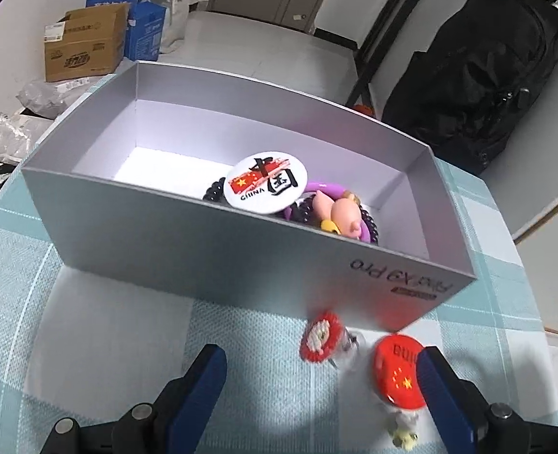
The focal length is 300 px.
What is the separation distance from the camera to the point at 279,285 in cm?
11.3

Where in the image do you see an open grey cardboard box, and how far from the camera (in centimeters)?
[233, 255], 10.0 centimeters

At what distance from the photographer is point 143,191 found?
0.081m

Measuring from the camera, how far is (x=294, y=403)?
10.9cm

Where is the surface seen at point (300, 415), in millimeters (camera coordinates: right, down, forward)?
(7, 78, 107)

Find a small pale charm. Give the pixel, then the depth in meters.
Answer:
(405,432), 0.104 meters

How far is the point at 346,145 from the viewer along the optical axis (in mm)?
169

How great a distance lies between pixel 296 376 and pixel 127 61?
1166mm

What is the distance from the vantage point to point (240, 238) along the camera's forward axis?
94mm

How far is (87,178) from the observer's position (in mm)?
79

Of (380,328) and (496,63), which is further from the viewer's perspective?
(496,63)

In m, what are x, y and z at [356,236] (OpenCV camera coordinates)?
(0.042, 0.005, 0.157)

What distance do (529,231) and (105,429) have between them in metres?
0.530

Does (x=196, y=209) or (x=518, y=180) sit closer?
(x=196, y=209)

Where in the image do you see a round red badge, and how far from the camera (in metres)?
[398, 379], 0.119 metres

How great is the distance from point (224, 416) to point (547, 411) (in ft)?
0.787

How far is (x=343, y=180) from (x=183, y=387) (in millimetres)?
151

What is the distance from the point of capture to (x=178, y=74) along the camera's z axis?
0.143 m

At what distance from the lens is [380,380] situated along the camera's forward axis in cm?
11.9

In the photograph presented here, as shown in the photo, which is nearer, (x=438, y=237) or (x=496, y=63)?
(x=438, y=237)

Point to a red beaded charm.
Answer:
(321, 342)
